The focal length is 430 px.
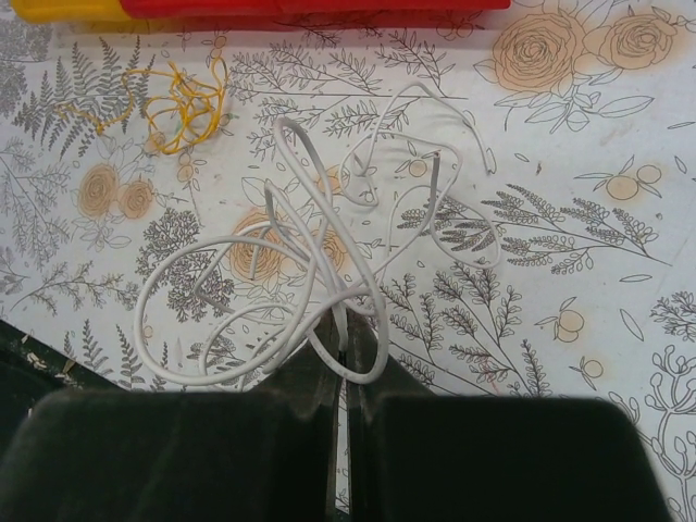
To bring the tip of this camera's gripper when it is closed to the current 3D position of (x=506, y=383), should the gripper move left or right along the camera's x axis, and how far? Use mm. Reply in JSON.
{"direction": "right", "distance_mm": 69}

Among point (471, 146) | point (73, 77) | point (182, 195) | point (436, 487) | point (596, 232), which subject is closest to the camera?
point (436, 487)

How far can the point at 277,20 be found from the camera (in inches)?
10.44

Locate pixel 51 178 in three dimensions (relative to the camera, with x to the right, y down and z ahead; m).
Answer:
(-0.228, -0.067, 0.324)

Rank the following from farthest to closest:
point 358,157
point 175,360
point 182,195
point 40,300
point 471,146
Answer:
point 40,300
point 182,195
point 175,360
point 358,157
point 471,146

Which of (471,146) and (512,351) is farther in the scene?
(471,146)

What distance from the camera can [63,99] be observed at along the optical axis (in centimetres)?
33.6

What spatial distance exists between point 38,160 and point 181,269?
0.183 m

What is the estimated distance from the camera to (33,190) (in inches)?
13.02

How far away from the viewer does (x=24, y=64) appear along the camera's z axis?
36.6 cm

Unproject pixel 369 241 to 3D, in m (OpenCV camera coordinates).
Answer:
(0.010, -0.012, 0.217)

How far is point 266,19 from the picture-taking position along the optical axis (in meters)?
0.269

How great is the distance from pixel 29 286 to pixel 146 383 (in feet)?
0.457

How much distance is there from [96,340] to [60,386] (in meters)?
0.054

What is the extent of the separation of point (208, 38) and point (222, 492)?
0.319 meters

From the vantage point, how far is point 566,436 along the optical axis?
0.103 feet

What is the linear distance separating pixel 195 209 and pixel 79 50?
19.8 cm

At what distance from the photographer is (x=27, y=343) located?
326mm

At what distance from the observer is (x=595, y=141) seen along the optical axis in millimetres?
184

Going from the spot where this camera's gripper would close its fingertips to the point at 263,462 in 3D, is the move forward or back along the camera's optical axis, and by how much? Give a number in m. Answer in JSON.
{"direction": "back", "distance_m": 0.116}

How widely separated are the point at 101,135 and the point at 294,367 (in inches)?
11.82

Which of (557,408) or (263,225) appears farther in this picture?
(263,225)

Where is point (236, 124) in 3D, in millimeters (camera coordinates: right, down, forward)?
(-69, -87, 263)

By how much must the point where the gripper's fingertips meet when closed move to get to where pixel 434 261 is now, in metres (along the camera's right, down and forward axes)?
(0.042, -0.021, 0.053)

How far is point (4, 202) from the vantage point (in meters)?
0.342

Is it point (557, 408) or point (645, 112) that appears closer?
point (557, 408)

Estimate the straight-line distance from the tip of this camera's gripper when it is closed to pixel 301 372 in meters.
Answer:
0.060
